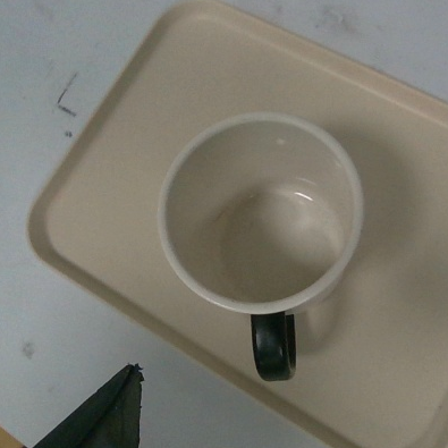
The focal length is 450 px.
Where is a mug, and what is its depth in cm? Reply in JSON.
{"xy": [261, 197], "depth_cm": 30.3}
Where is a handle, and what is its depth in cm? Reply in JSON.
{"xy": [273, 329], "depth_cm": 21.2}
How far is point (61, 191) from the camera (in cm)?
32.8
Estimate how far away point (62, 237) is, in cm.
32.0
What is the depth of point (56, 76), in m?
0.35
